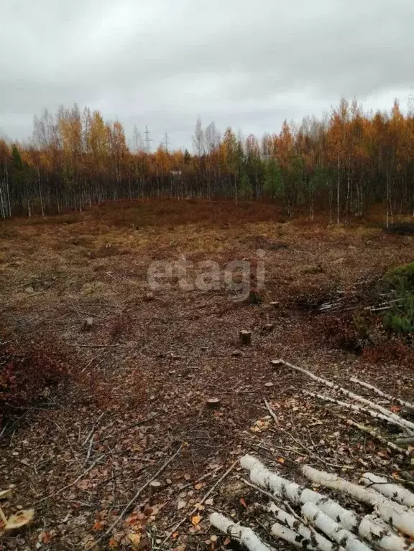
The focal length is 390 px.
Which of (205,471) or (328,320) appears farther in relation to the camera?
(328,320)

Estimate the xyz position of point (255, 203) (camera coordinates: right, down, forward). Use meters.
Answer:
(5.25, -7.82, 41.97)

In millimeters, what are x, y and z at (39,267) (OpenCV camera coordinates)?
(-7196, -324, 16625)

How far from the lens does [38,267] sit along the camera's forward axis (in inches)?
660

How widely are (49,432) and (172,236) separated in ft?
63.9

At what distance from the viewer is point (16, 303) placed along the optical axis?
12.0 m

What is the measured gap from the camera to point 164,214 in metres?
34.0

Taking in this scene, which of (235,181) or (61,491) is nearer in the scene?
(61,491)

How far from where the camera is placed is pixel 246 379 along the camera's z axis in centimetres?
665

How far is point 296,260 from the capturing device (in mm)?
16719

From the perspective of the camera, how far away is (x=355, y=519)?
2.89 m

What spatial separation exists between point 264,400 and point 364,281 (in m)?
6.41

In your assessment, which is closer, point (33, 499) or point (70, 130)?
point (33, 499)

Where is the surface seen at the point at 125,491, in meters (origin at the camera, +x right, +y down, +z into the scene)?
(-0.90, 2.37, 4.26)

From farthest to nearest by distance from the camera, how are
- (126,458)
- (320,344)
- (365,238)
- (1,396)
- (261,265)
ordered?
(365,238) → (261,265) → (320,344) → (1,396) → (126,458)

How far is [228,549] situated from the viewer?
10.8 feet

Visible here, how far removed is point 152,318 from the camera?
33.8 ft

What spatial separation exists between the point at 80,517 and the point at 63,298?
9.28 metres

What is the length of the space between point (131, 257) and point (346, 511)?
16429 mm

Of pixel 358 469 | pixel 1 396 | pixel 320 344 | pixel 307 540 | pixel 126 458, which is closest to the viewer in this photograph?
pixel 307 540

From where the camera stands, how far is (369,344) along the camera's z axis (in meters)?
7.47

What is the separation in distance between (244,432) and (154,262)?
1300 centimetres

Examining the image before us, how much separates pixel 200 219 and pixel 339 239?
1287 cm
